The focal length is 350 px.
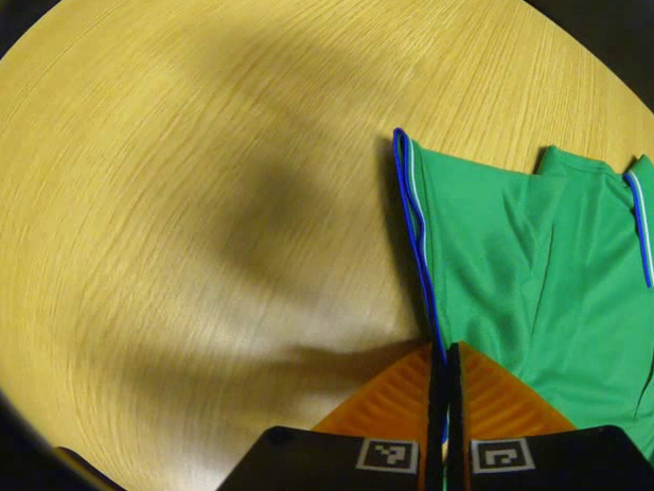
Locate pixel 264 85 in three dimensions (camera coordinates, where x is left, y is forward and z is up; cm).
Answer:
(3.5, 14.2, 8.1)

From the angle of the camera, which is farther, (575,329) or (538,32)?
(538,32)

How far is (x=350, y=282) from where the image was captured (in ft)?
0.457

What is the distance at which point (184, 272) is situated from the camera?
12.9 centimetres

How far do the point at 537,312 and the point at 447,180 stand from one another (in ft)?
0.302

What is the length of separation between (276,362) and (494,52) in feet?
0.780

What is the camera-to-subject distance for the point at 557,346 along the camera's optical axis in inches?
5.83

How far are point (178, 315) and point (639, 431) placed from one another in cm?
34.2

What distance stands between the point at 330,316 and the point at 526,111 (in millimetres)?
177

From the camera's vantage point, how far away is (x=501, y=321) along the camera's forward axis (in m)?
0.141

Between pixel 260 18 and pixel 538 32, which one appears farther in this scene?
pixel 538 32

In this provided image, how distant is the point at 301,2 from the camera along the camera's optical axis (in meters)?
0.149

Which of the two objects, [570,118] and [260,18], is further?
[570,118]

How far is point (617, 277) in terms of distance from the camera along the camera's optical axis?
0.161m

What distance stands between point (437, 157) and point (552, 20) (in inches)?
8.95

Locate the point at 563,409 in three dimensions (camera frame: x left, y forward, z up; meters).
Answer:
(-0.127, 0.146, -0.121)

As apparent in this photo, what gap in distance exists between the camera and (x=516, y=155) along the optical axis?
0.531 ft

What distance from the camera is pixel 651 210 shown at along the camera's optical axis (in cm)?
17.0

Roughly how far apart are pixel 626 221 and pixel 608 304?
0.248 ft

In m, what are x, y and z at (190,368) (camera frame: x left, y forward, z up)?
(0.061, 0.125, -0.057)

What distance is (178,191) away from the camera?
0.431 feet
